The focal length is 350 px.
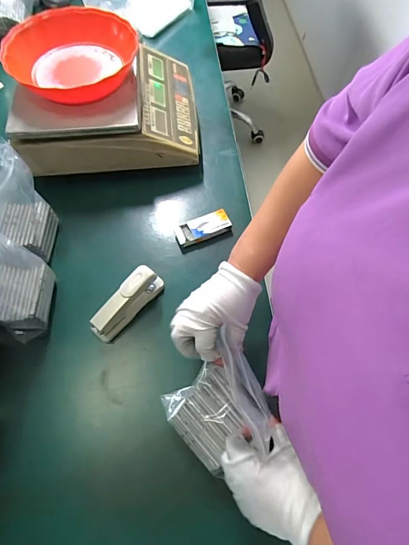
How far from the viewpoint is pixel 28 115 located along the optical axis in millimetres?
566

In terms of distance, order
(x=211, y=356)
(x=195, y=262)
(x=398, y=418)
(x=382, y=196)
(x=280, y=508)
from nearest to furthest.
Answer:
(x=398, y=418)
(x=382, y=196)
(x=280, y=508)
(x=211, y=356)
(x=195, y=262)

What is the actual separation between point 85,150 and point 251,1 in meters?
0.832

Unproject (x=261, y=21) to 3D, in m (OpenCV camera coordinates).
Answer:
(0.187, -0.821, 1.150)

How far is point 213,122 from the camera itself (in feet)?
2.363

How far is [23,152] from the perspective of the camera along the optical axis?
578 mm

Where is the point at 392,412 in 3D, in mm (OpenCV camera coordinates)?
(99, 74, 177)

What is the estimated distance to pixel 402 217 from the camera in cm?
18.9

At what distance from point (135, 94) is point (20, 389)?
1.610ft

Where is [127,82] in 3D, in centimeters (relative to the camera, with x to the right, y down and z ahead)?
(-13.0, -32.1, 60.0)

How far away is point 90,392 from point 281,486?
0.280 m

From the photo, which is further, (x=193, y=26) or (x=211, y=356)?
(x=193, y=26)

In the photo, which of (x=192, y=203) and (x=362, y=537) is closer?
(x=362, y=537)

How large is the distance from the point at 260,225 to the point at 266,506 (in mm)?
284

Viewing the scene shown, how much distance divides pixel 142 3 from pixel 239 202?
629 mm

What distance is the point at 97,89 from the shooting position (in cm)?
54.1

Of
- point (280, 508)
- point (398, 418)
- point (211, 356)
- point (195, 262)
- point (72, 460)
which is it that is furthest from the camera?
point (195, 262)

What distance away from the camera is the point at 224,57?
1242mm

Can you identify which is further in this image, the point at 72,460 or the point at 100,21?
the point at 100,21

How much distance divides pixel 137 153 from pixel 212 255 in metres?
0.217

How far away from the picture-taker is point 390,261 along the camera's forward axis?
18.9cm

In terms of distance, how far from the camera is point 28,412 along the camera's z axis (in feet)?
1.528

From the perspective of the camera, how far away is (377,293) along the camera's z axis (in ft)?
0.624
